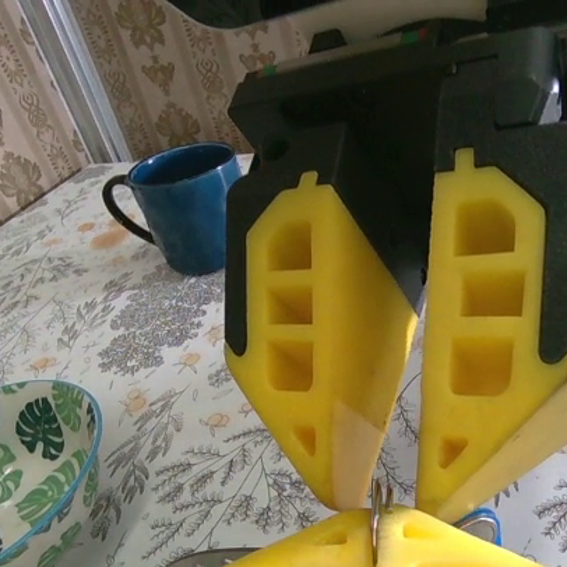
If this photo were flipped vertically, which side would the leaf-patterned bowl located at (6, 460) be on, right or left?
left
Is it true that the leaf-patterned bowl located at (6, 460) is anywhere but the left half of the image?
no
